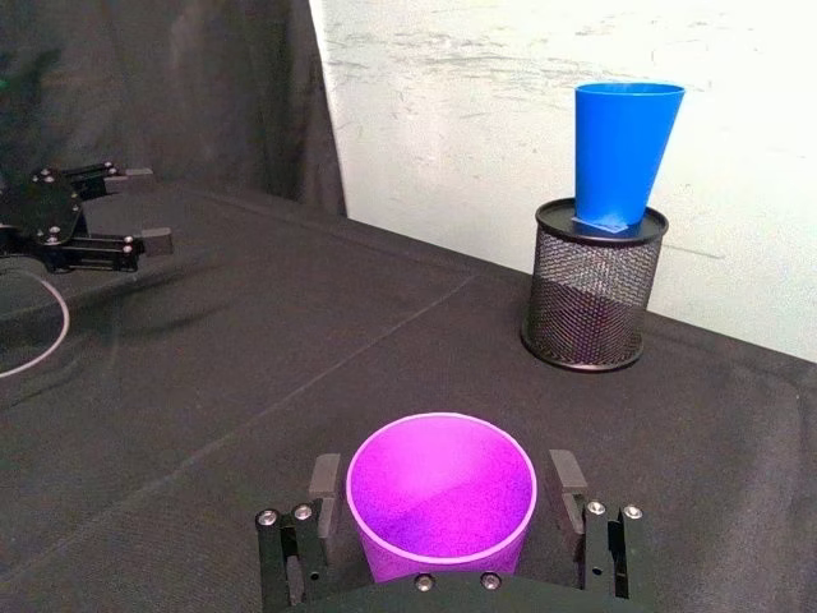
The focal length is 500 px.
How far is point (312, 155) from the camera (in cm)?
101.2
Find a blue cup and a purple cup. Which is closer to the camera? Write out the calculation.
Blue cup: at (626, 120), depth ≈ 28.8 cm
Purple cup: at (441, 485), depth ≈ 20.7 cm
Comparison: 20.7 < 28.8
Closer to the camera: purple cup
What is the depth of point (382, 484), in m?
0.194
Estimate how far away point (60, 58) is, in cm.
70.0
